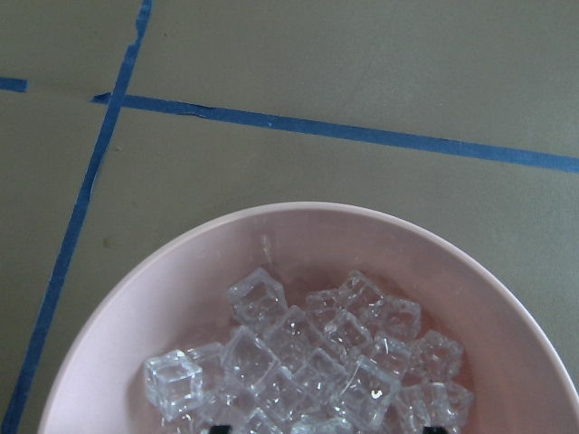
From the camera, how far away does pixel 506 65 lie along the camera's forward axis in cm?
28.7

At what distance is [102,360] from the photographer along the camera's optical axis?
17.9cm

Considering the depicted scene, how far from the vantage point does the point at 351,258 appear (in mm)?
204

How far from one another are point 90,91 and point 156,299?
0.193 m

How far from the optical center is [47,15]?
1.066ft

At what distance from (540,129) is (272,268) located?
201mm

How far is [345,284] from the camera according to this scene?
22.1cm

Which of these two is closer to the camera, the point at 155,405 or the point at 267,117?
the point at 155,405

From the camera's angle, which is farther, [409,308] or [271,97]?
[271,97]

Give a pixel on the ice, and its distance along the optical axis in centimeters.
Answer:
[308,361], 20.8 centimeters

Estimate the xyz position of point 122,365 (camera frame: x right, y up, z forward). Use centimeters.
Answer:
(-7.8, -7.0, 19.4)

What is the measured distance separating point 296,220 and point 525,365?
0.108 metres

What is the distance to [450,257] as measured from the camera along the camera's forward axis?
0.549 ft

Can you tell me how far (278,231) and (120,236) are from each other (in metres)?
0.139

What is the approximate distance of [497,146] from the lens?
27.4 centimetres

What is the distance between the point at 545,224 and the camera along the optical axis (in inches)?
10.20

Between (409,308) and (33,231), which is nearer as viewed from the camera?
(409,308)

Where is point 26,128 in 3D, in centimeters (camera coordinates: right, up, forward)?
(-19.0, 6.3, 30.1)
